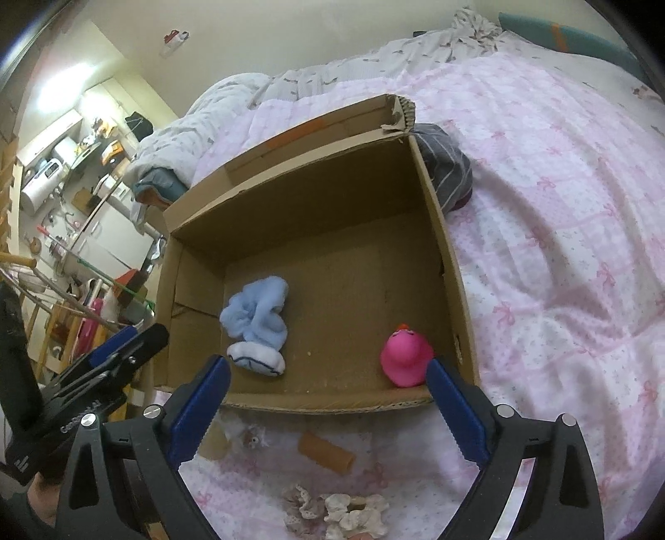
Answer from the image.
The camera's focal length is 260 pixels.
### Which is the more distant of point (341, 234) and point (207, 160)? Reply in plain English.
Out of point (341, 234) and point (207, 160), the one further from the camera is point (207, 160).

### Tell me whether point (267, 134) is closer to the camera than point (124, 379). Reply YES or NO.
NO

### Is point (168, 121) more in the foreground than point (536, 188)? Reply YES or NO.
NO

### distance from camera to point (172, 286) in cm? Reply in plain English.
The camera sees point (172, 286) at a depth of 25.3 cm.

